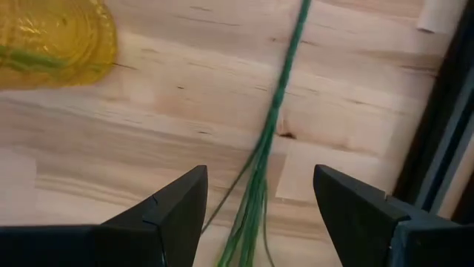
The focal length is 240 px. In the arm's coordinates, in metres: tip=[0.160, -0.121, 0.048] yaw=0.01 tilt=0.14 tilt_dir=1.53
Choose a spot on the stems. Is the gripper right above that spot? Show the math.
Stems: at (263, 170)
Where the gripper would land: (256, 140)
Offset right in the image ≈ 0.005 m
Offset up in the image ≈ -0.022 m
Image right, in the arm's axes = (cos(yaw), sin(yaw)) = (cos(0.01), sin(0.01)) = (1.000, 0.010)
Image up, in the arm's axes = (-sin(yaw), cos(yaw)) = (-0.010, 1.000)
Move = offset right × image right + offset up × image up = 0.005 × (1.000, 0.010) + (-0.022) × (-0.010, 1.000) = (0.005, -0.022) m
Goal = tip + move = (0.160, -0.121) + (0.005, -0.022) = (0.165, -0.143) m
Distance to move = √(0.005² + (-0.022)²) = 0.023 m
Lined up (within 0.02 m)? 0.023 ≥ 0.02, so no
